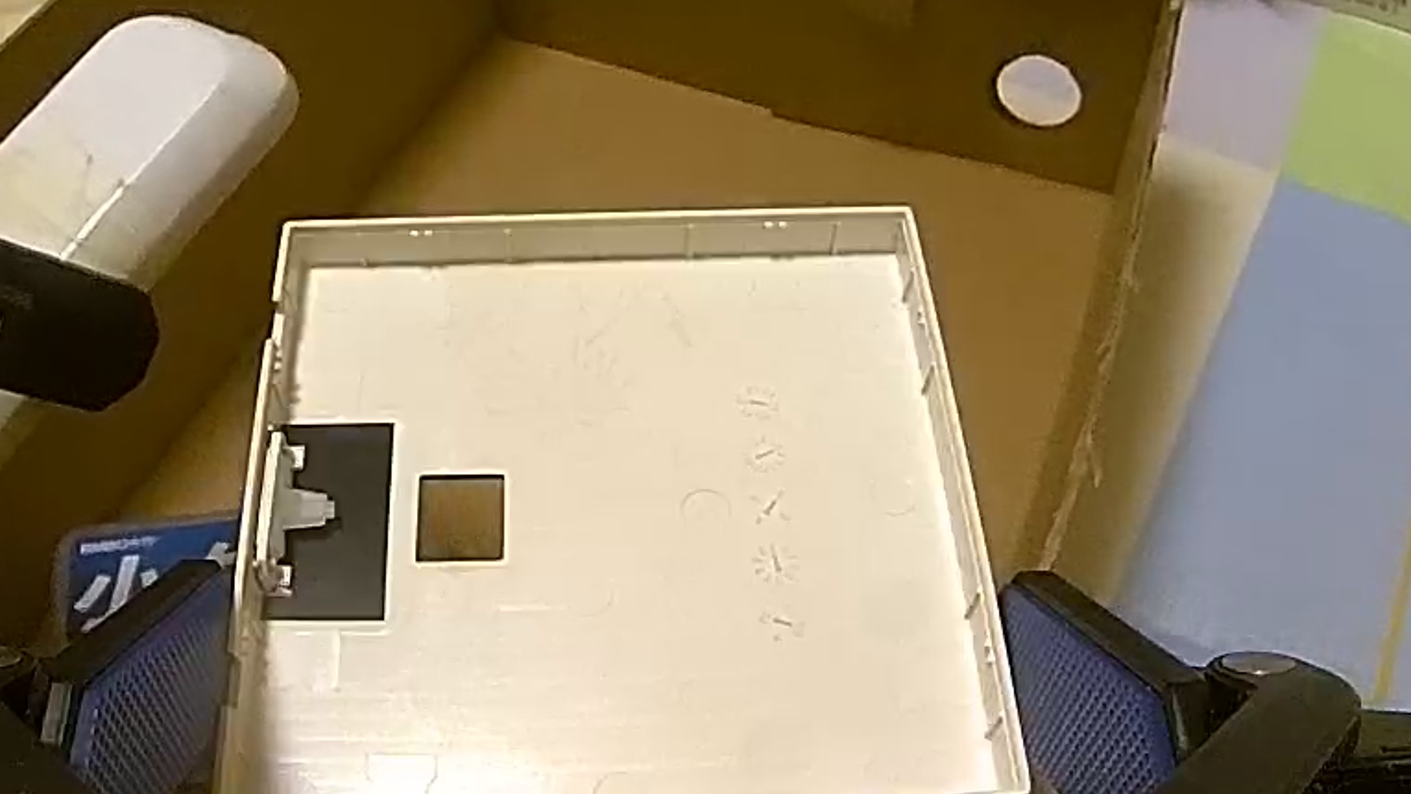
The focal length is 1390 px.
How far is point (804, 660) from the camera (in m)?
0.14
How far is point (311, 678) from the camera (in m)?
0.14
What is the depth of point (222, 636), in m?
0.13
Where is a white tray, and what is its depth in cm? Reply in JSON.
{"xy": [730, 610], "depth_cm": 14.3}
